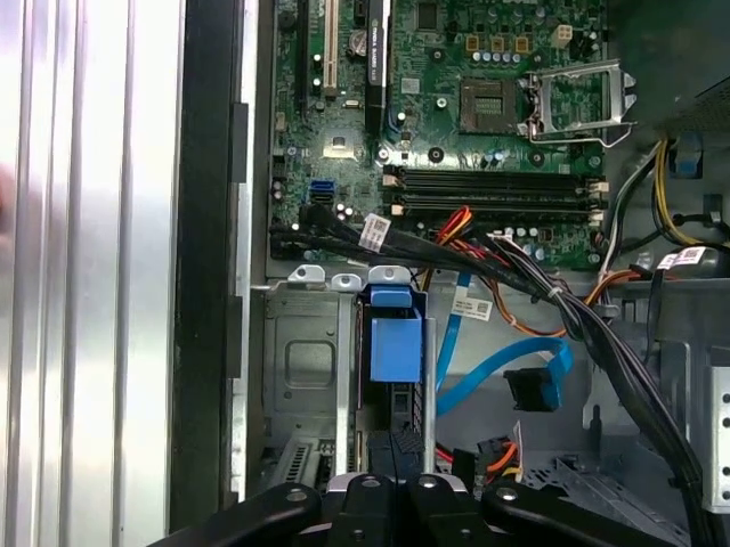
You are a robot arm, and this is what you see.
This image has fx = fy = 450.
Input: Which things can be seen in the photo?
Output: A green circuit board, memory slots, an expansion card, bundled black cables, flat blue cables, a blue plastic latch and black gripper fingers are in view.
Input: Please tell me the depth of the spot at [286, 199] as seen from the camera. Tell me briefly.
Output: 32.8 cm.
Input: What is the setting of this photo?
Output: It shows the inside of an opened desktop computer case beside a ridged metallic surface.
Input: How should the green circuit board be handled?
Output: Gently, by its edges, avoiding static
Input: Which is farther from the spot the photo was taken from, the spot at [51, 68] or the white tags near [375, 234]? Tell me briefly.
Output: Probably the spot at [51, 68].
